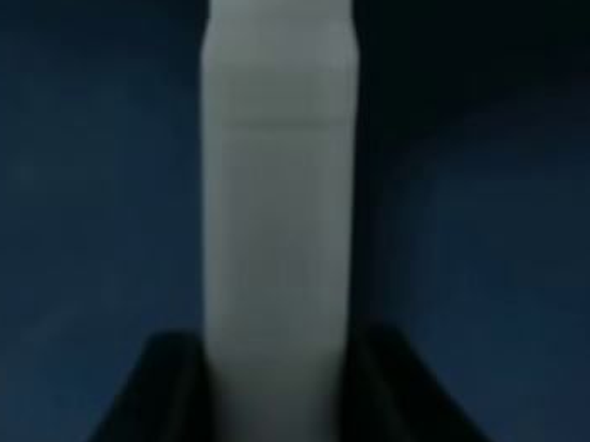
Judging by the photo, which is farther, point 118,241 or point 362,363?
point 118,241

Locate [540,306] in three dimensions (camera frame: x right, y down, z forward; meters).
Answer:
(0.041, 0.014, 0.178)

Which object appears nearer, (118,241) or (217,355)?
(217,355)

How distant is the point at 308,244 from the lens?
106 mm

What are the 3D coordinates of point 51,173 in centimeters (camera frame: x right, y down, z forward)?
(-3.8, -0.7, 15.8)

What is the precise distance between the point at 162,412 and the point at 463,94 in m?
0.086

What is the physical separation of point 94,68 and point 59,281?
3.6cm

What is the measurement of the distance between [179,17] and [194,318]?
50mm

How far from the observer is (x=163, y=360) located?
0.353 feet

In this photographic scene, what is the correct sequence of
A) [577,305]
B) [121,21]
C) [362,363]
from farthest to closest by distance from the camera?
[577,305] → [121,21] → [362,363]

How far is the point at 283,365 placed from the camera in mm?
110

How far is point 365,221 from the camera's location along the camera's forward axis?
0.168 meters

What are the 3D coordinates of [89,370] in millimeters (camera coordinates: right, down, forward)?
(-34, 25, 171)

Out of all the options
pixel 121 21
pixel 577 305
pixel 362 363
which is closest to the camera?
pixel 362 363

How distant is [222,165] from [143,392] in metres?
0.024

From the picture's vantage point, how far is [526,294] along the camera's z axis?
177 mm

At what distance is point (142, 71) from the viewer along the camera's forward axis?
15.3 centimetres

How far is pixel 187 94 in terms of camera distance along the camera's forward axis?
6.11 inches

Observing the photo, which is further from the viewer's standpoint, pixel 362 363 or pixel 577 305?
pixel 577 305

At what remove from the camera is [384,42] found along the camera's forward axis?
15.7cm

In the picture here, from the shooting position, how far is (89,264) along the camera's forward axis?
6.47 inches

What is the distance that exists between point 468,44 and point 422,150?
0.059ft
